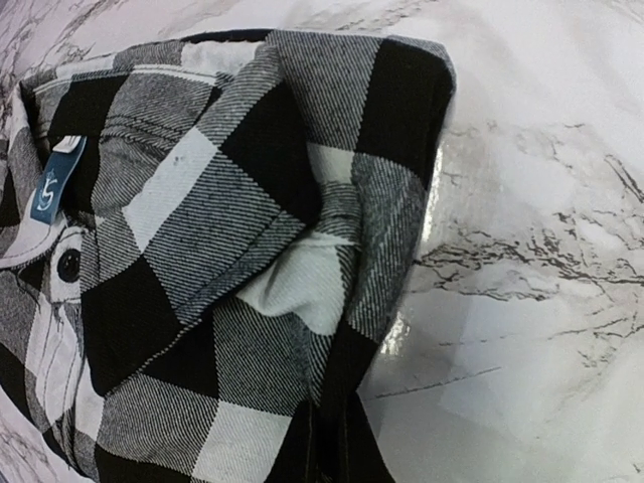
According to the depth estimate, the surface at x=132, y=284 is 0.092 m from the camera.
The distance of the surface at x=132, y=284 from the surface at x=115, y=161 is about 0.044 m.
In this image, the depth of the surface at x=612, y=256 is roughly 0.083 m.
